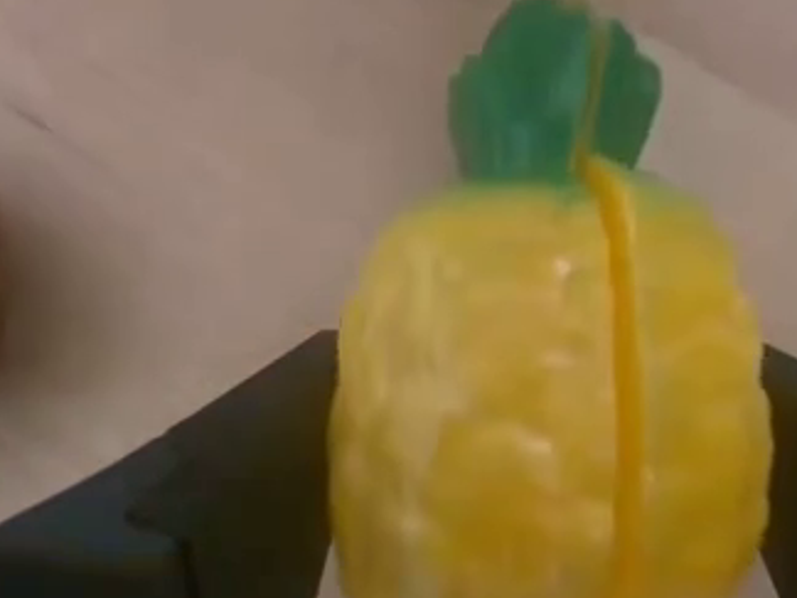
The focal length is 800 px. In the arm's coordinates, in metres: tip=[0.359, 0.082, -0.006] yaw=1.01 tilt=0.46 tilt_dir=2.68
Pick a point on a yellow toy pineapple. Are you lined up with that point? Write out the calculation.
Yellow toy pineapple: at (552, 431)
Going straight down, the gripper lands at: (552, 362)
Offset right in the image ~ -0.002 m
Offset up in the image ~ -0.005 m
Image right, in the arm's axes = (cos(yaw), sin(yaw)) = (cos(1.01), sin(1.01)) = (0.532, 0.847)
Image up, in the arm's axes = (-sin(yaw), cos(yaw)) = (-0.847, 0.532)
Move = offset right * image right + offset up * image up = -0.002 * (0.532, 0.847) + (-0.005) * (-0.847, 0.532) = (0.003, -0.004) m
Goal = tip + move = (0.359, 0.082) + (0.003, -0.004) = (0.362, 0.078) m
Length of the move = sqrt(0.003**2 + (-0.004)**2) = 0.005 m
Lined up (within 0.02 m)? 0.005 < 0.02, so yes
